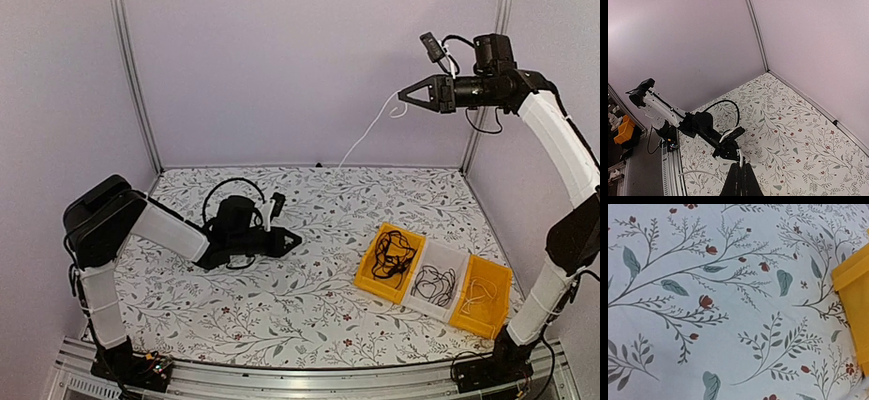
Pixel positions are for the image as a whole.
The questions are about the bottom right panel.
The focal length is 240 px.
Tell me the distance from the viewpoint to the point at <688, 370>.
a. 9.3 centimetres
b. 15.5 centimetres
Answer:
b
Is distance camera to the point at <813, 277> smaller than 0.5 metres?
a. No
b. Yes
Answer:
b
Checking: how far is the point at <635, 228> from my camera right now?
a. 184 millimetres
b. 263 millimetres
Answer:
a
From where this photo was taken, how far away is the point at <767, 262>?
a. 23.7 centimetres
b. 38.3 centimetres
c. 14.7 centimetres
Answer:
a
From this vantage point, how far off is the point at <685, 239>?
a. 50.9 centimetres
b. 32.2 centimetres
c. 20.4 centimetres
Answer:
c
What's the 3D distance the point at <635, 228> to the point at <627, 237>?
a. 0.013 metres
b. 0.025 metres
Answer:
a
